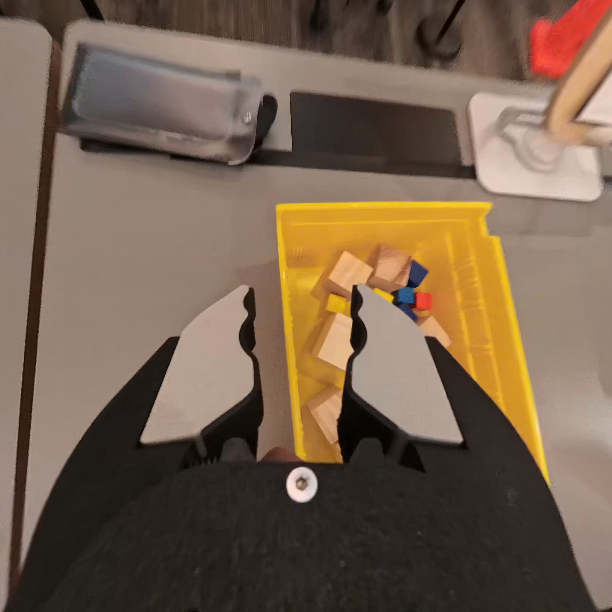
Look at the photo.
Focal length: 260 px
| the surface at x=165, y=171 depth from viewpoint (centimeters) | 31 |
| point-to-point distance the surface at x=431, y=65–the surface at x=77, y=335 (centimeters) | 182 |
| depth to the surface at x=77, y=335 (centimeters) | 27 |
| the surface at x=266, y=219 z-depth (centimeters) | 32 |
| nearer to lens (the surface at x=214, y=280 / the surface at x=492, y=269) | surface at x=492, y=269 |
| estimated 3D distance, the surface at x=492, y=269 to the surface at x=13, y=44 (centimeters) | 61 |
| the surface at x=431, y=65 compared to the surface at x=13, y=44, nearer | surface at x=13, y=44 |
